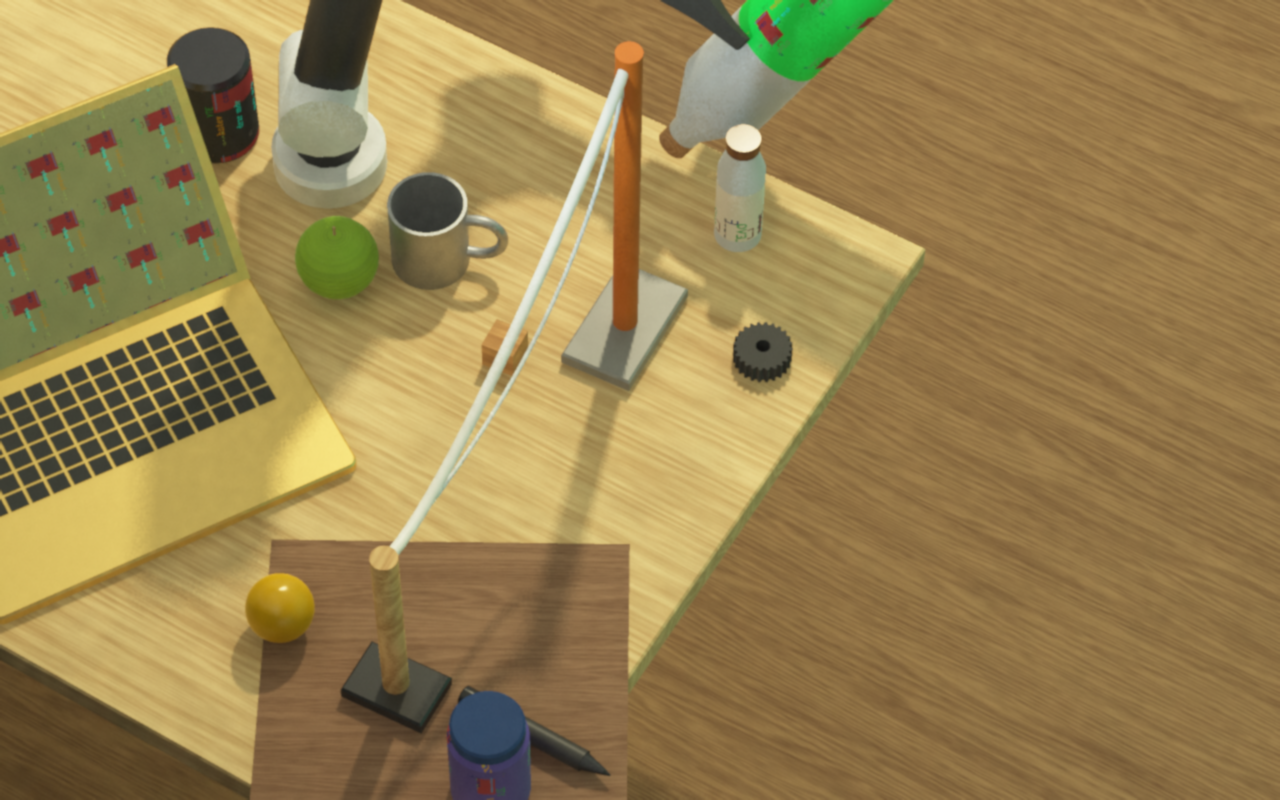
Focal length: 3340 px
Operator: How far off is the gear located at (762, 352) from whoever took this picture?
Robot: 289 cm
Operator: What margin of depth does the point at (1211, 662) have over the can located at (219, 90)?
Robot: 51 cm
Operator: Out of the point at (131, 323) and the point at (1214, 261), which one is the farther away?
Robot: the point at (1214, 261)
Operator: At what distance from the camera does the cube located at (494, 345) appear?
Robot: 288 cm
Operator: Find out if the jar located at (489, 749) is farther than 100 cm from the camera
Robot: yes
Operator: What distance is the point at (394, 681) from the camera at?
Robot: 268 cm
Operator: What depth would a depth sensor at the camera report for the point at (463, 249)?
Robot: 293 cm
Operator: How far away from the viewer does the point at (52, 255) sit?
Robot: 286 cm
